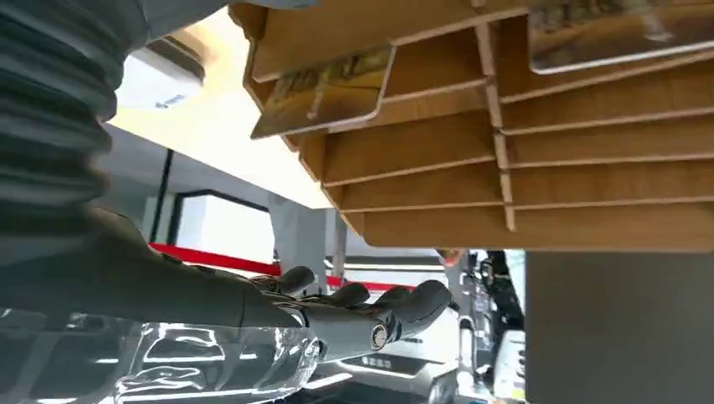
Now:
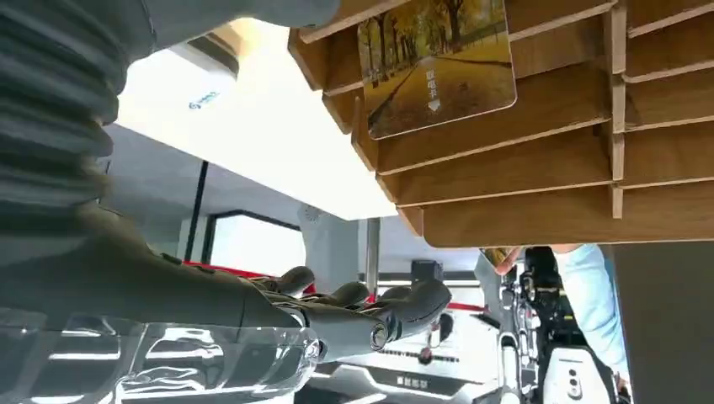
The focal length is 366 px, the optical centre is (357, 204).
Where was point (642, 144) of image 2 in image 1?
[525, 176]
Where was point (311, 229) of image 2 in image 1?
[280, 212]
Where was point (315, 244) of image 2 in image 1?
[283, 227]
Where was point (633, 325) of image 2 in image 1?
[532, 315]
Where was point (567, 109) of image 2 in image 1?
[466, 147]
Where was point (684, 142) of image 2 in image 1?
[556, 176]
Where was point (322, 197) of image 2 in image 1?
[287, 187]
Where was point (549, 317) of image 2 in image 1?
[505, 302]
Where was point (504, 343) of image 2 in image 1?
[462, 326]
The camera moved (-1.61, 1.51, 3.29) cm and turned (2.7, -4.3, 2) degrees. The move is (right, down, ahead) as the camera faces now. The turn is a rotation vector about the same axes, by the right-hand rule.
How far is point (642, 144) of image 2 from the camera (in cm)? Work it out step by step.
Same point in image 1: (525, 176)
Lens distortion: small
With the camera's turn undone = (525, 176) rotated by (-2.7, 4.3, -2) degrees = (558, 186)
Disparity in x = 558 - 642 = -84 px
Pixels from centre = 558 - 357 = 201 px
Depth = (focal length * move right - pixels from centre * move ahead) / disparity = (366 * (-1.61) - 201 * 3.29) / (-84) = (-589.26 - 661.29) / (-84) = -1250.55 / (-84) = 14.9 cm
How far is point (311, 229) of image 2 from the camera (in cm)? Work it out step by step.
Same point in image 1: (280, 212)
Lens distortion: small
With the camera's turn undone = (280, 212) rotated by (-2.7, 4.3, -2) degrees = (309, 231)
Disparity in x = 309 - 311 = -2 px, too small to triangulate
Estimated depth: about 156.6 cm
